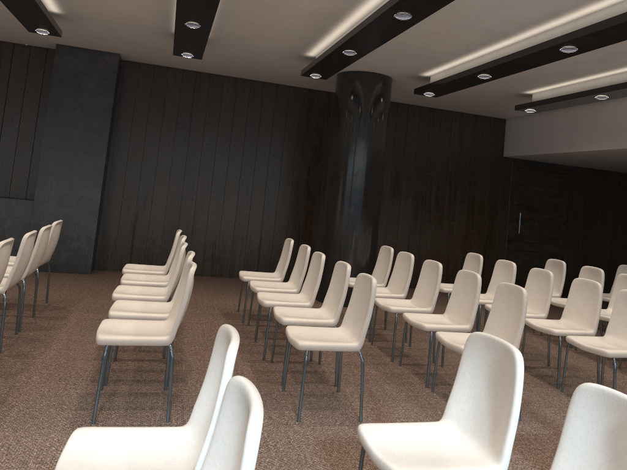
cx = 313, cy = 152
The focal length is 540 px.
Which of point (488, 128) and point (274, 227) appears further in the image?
point (488, 128)

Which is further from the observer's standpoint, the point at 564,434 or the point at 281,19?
the point at 281,19

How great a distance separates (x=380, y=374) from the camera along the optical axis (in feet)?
14.5

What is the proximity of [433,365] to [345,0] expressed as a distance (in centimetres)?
336

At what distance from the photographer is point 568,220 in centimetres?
1009

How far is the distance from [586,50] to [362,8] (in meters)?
2.01

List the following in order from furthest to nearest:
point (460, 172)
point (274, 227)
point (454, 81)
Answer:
1. point (460, 172)
2. point (274, 227)
3. point (454, 81)

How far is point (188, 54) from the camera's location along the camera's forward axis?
634cm

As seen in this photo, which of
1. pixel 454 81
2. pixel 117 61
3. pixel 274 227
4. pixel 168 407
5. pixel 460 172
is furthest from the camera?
pixel 460 172

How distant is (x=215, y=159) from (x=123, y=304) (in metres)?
4.52

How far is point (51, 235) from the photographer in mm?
5296

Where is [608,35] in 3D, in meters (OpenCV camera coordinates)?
(2.36, -0.93, 4.28)

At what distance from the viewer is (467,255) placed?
6845mm

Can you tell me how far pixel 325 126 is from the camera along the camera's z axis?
8.92 metres

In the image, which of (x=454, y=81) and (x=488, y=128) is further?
(x=488, y=128)

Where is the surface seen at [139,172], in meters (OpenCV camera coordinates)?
(-2.62, 0.30, 8.10)

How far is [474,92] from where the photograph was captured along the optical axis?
7.92m

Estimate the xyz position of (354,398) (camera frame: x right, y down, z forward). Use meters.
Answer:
(0.30, 1.77, 3.84)

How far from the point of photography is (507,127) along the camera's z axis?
9.77 m

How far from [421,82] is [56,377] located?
18.8ft

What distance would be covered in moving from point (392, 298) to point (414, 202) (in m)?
3.89

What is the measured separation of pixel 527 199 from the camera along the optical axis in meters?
9.92

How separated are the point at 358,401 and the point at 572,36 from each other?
11.0ft
